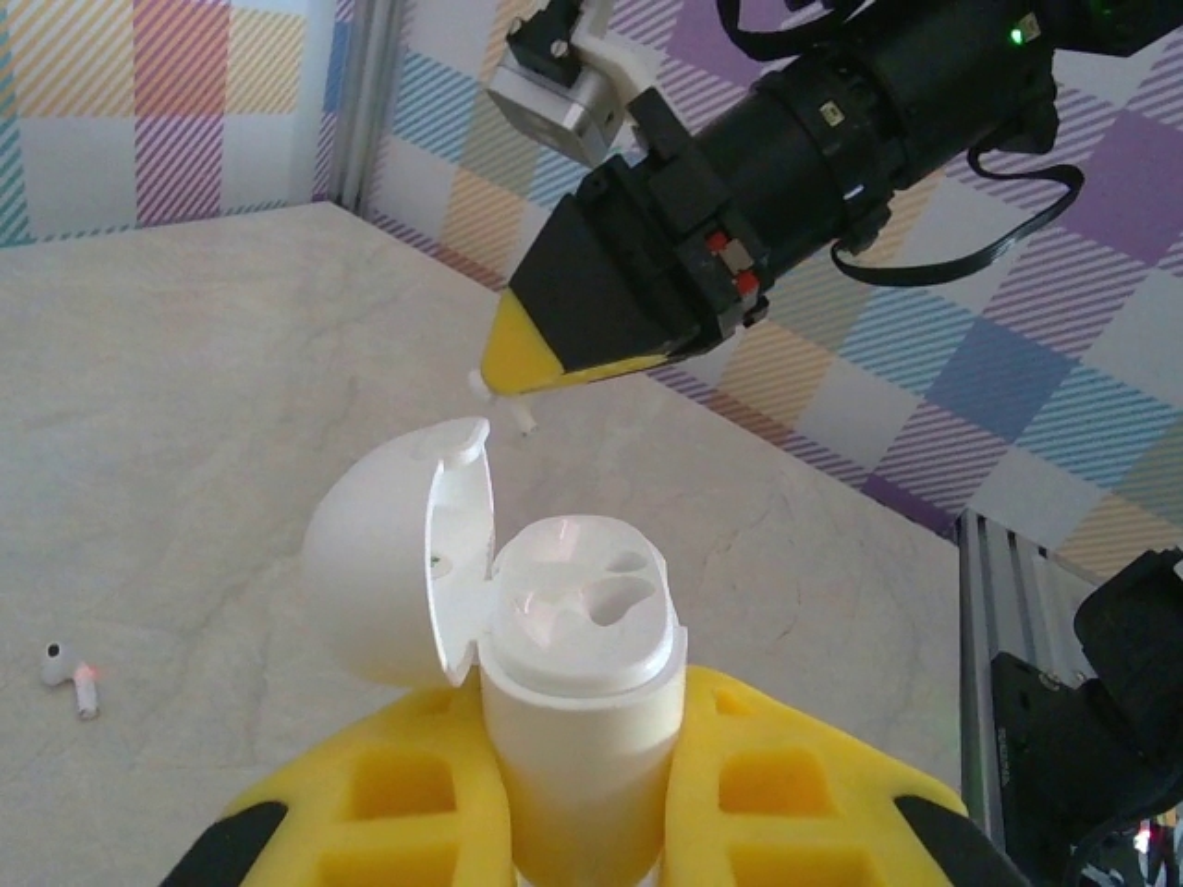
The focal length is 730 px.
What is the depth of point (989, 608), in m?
0.556
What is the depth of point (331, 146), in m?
0.785
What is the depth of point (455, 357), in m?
0.592
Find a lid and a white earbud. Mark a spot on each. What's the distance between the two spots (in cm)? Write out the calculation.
Lid: at (400, 536), depth ~ 6.5 cm
White earbud: at (63, 666), depth ~ 27.7 cm
Offset across the image ~ 19.9 cm
Depth offset = 27.7 - 6.5 = 21.2 cm
Straight-line distance = sqrt(offset across the image**2 + depth offset**2) = sqrt(19.9**2 + 21.2**2) = 29.1 cm
